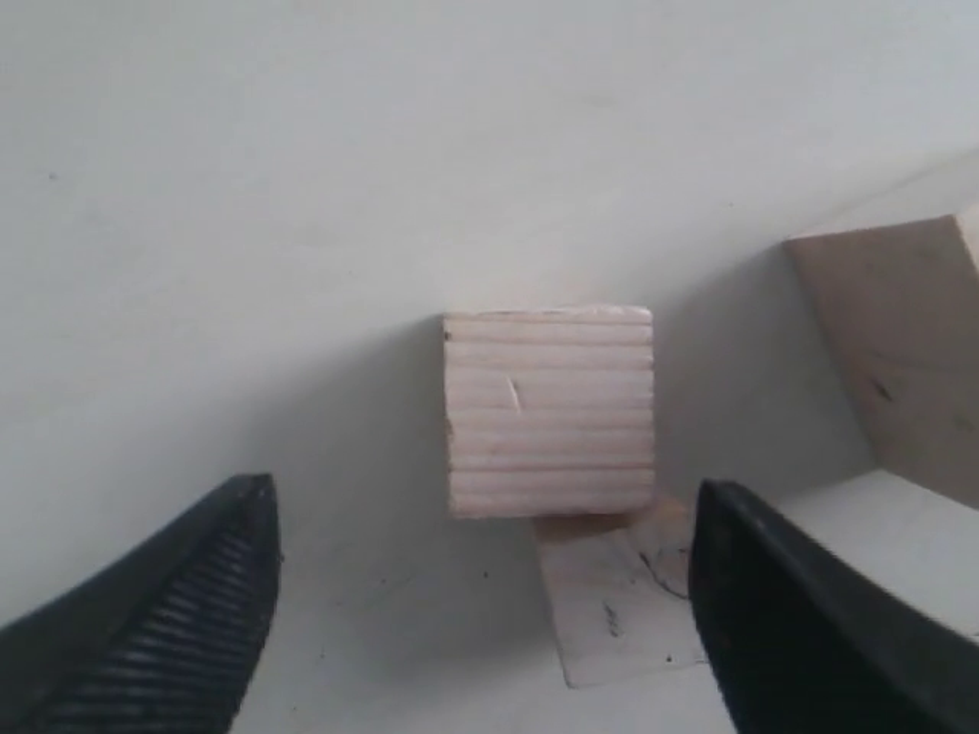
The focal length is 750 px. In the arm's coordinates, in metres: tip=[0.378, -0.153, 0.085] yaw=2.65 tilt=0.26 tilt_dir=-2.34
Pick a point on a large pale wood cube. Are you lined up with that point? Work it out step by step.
Large pale wood cube: pixel (548, 389)
Where the gripper would land: (475, 441)
Error right in the picture ≈ 0.017 m
Error up in the picture ≈ 0.013 m
Picture right, in the arm's axes = (cos(yaw), sin(yaw)) = (cos(2.65), sin(2.65)) = (-0.882, 0.472)
Picture up, in the arm's axes = (-sin(yaw), cos(yaw)) = (-0.472, -0.882)
Move = error right × picture right + error up × picture up = 0.017 × (-0.882, 0.472) + 0.013 × (-0.472, -0.882) = (-0.021, -0.003) m
Goal = tip + move = (0.378, -0.153) + (-0.021, -0.003) = (0.357, -0.156) m
Distance to move = √((-0.021)² + (-0.003)²) = 0.021 m
Lined up (within 0.02 m)? 0.021 ≥ 0.02, so no
